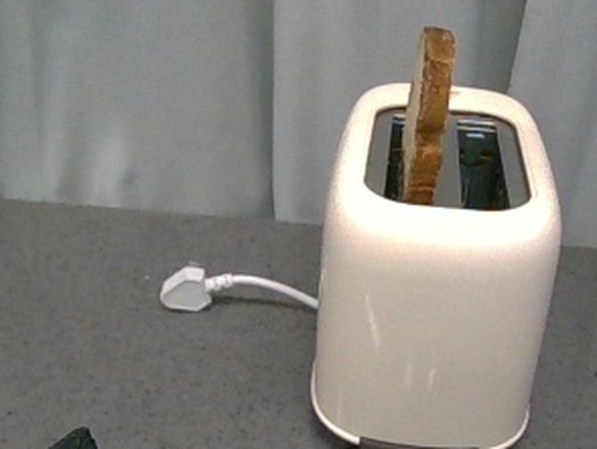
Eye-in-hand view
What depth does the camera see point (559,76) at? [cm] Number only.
65.3
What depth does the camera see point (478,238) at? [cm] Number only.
40.6
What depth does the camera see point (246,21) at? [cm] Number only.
68.6
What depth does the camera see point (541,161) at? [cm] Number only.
48.1
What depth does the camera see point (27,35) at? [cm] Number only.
72.7
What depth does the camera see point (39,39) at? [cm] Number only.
72.5
